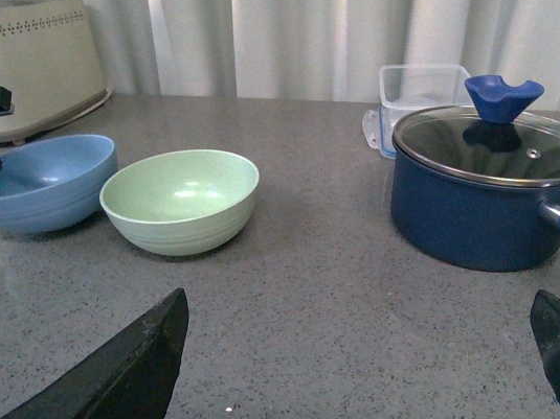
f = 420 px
Is a right pan the correct fix for the dark navy pot at (489, 196) being off-centre?

yes

To slide the dark navy pot at (489, 196) away from the centre of the photo, which side of it should I push, right or left?

left

